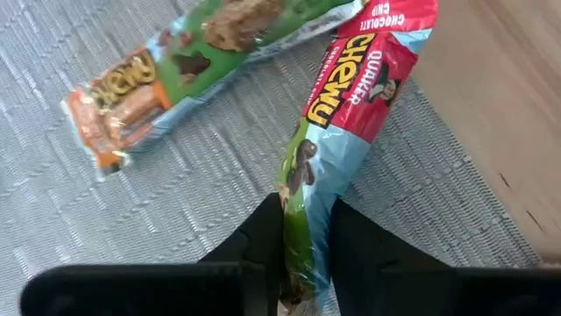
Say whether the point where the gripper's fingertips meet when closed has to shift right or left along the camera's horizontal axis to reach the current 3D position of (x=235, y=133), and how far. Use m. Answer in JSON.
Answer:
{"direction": "left", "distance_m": 0.031}

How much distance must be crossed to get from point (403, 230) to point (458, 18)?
0.09 meters

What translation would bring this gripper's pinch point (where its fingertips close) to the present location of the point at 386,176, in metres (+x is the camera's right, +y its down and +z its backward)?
(0.032, -0.013, -0.004)

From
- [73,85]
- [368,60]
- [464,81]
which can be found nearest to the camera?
[368,60]

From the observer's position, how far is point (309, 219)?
0.09 m

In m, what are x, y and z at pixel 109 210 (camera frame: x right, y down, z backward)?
(-0.084, 0.024, -0.136)

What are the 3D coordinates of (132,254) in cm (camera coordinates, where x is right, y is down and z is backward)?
(-7.1, 4.4, -13.3)

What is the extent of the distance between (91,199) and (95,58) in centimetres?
6.9

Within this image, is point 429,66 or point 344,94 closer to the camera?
point 344,94

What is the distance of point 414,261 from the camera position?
61 mm

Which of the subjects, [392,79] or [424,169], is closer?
[392,79]

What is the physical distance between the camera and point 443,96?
110 millimetres

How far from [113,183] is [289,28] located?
10.8 cm

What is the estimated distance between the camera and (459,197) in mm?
109

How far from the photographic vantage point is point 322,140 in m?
0.09

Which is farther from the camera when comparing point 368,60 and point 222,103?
point 222,103

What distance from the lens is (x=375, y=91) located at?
0.09 meters

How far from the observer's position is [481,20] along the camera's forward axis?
0.11 metres

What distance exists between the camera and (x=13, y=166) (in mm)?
146

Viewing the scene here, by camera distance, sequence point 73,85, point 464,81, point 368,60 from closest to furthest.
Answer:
1. point 368,60
2. point 464,81
3. point 73,85

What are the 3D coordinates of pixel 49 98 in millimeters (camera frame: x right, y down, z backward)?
(-118, -31, -142)

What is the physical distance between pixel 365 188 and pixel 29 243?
0.555 ft

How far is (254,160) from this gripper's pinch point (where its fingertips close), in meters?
0.03

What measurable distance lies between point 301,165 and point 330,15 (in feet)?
0.17

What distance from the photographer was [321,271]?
9.0 centimetres

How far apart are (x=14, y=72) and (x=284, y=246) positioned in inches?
6.58

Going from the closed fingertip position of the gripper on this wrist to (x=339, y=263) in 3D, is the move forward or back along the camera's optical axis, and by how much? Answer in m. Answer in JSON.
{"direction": "back", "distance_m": 0.027}
